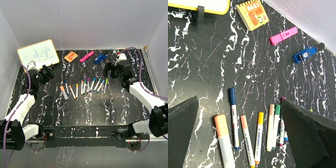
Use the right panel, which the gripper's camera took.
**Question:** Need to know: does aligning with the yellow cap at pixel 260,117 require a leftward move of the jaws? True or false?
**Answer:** false

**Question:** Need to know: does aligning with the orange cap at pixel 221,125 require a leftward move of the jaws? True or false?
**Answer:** true

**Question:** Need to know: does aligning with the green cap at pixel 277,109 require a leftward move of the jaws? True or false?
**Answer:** false

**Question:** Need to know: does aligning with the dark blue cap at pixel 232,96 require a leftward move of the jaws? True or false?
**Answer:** true

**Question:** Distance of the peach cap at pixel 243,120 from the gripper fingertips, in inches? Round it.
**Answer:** around 8 in

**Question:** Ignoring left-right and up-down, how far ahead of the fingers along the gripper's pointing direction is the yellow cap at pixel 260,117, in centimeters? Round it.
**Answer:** around 8 cm

